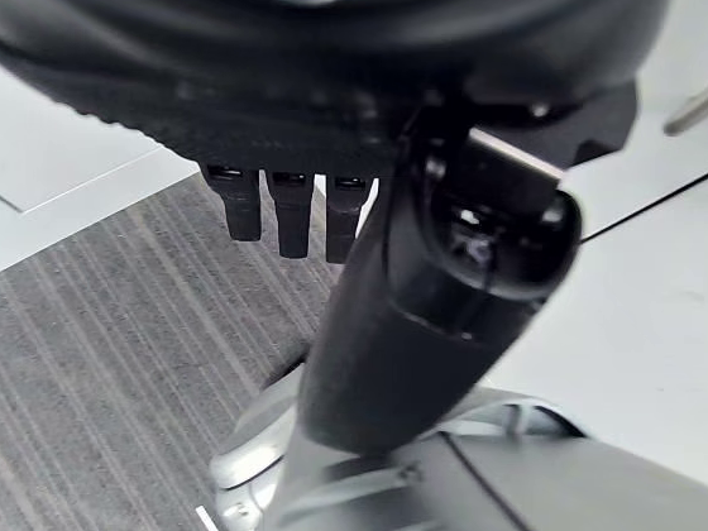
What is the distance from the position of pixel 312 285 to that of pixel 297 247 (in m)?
0.466

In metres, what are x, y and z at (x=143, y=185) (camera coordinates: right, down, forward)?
(-0.321, -0.122, 0.587)

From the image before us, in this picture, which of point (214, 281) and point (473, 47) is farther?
point (214, 281)

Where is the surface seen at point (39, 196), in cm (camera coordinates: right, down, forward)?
(-39.9, -8.7, 48.9)

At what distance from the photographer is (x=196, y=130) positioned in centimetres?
6.3

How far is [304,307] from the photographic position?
610mm

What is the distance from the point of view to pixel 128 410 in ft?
1.813

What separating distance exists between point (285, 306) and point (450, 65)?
1.902 feet

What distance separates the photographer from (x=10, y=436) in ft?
1.717

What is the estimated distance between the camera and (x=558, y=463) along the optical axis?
0.089m

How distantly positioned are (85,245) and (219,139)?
64.6 centimetres

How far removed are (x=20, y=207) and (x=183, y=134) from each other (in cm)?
57.6

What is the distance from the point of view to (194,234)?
0.611 m

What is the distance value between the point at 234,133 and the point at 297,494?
0.075 metres

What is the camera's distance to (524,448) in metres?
0.095

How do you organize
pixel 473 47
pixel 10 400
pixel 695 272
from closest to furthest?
1. pixel 473 47
2. pixel 695 272
3. pixel 10 400

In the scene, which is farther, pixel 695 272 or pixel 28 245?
pixel 28 245

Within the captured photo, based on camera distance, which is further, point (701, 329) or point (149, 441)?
point (149, 441)

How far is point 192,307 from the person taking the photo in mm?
587

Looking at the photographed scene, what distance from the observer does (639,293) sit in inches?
9.21

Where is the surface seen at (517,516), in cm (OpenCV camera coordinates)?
(3.0, 4.6, 6.9)

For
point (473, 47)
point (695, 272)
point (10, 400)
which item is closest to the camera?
point (473, 47)

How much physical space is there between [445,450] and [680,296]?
0.672 feet
